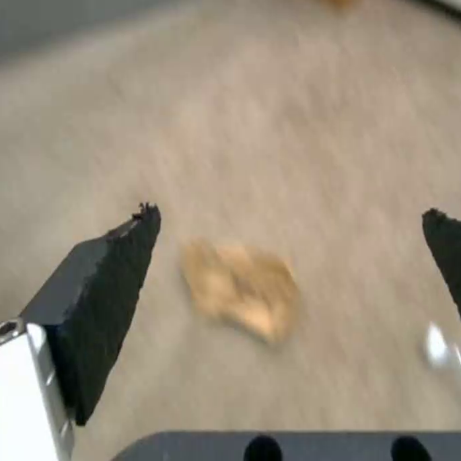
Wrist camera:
Roughly how long would you say the crumpled tan paper bag is, in mm? 198 mm
In this picture, how far from the camera is the crumpled tan paper bag, in mm? 490 mm
